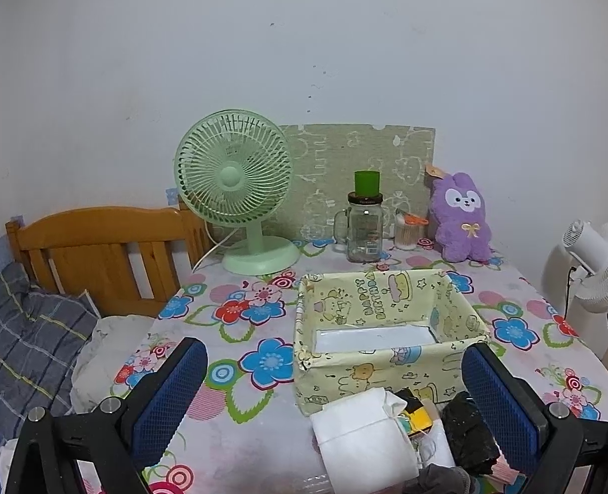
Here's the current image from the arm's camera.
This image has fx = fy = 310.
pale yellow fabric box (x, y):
(x=380, y=333)
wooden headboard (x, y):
(x=100, y=253)
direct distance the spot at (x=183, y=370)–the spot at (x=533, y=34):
99.0 centimeters
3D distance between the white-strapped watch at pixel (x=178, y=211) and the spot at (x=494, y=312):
not visible
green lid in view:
YES
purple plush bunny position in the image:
(x=462, y=218)
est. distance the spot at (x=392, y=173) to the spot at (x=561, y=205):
56.5 centimeters
